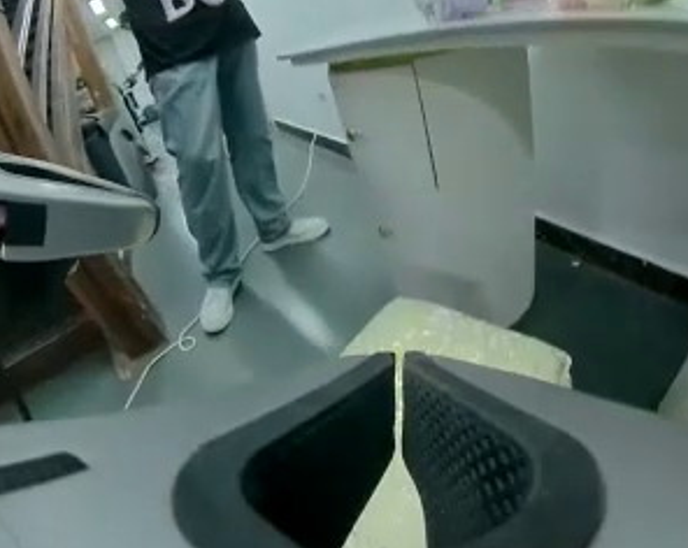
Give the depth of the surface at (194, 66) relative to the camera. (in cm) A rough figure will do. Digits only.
89
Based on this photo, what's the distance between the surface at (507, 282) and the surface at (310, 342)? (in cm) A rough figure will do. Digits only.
59
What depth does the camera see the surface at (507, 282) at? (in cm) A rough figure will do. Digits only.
75
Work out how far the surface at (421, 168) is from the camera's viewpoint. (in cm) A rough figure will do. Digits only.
56
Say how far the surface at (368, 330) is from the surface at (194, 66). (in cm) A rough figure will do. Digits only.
91
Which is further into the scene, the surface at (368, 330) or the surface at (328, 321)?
surface at (328, 321)
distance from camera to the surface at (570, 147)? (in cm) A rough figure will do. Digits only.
75
